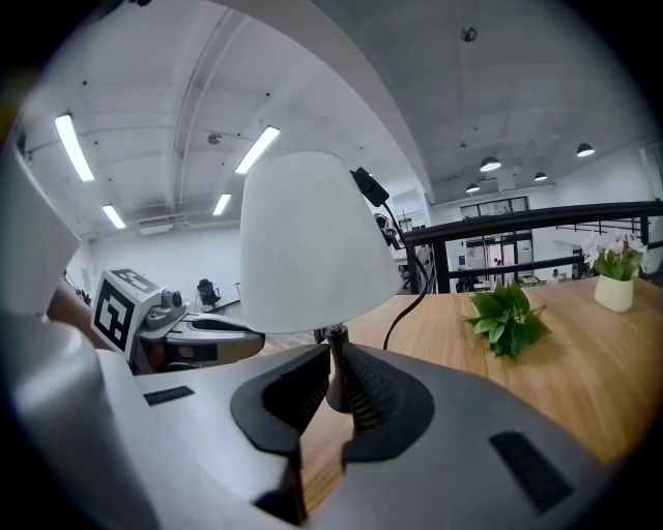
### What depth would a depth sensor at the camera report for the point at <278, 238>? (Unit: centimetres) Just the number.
13.2

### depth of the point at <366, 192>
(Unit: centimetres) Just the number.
20.1

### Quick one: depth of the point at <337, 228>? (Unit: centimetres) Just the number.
13.7

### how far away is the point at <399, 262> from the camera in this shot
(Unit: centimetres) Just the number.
158.5

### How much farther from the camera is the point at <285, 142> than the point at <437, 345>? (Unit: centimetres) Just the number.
278.7

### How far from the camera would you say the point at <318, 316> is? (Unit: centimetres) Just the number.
12.1

